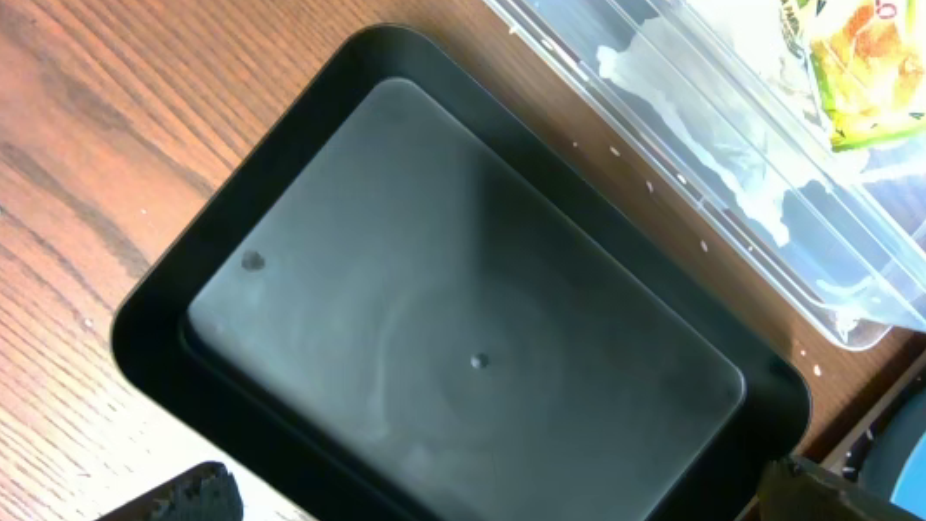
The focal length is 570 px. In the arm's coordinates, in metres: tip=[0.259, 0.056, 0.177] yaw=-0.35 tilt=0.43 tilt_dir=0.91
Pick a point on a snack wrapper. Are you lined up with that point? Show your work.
Snack wrapper: pixel (860, 21)
Where the gripper would land: (440, 339)
Error right in the picture ≈ 0.175 m
Error up in the picture ≈ 0.144 m
Picture right, in the arm's axes = (cos(yaw), sin(yaw)) = (cos(-0.35), sin(-0.35)) = (0.939, -0.343)
Picture up, in the arm's axes = (-sin(yaw), cos(yaw)) = (0.343, 0.939)
Move = error right · picture right + error up · picture up = 0.175 · (0.939, -0.343) + 0.144 · (0.343, 0.939) = (0.214, 0.075) m
Goal = tip + move = (0.259, 0.056) + (0.214, 0.075) = (0.473, 0.131) m
Distance to move = √(0.214² + 0.075²) = 0.227 m
Lined up (within 0.02 m)? 0.227 ≥ 0.02, so no
